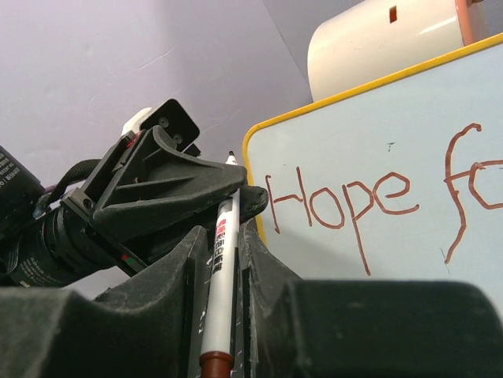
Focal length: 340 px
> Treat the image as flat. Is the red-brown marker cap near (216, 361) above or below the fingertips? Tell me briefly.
In the image, the red-brown marker cap near (216, 361) is below the fingertips.
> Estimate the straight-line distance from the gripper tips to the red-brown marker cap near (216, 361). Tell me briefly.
roughly 63 mm
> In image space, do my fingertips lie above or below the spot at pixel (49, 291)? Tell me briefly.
The fingertips appear above the spot at pixel (49, 291) in the 2D image.
